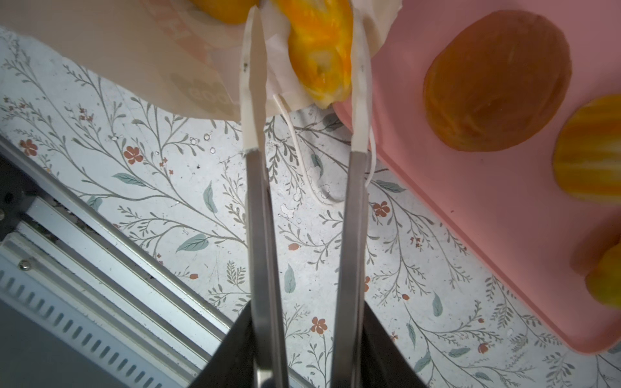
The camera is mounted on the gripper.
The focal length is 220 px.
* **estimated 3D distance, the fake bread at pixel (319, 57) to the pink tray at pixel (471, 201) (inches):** 7.3
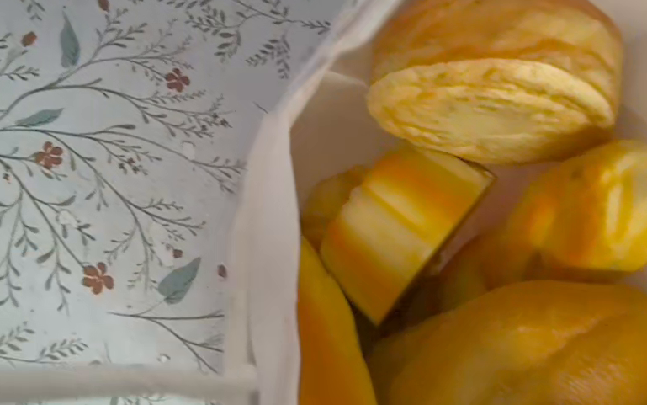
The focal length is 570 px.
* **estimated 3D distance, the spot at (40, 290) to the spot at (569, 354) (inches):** 11.2
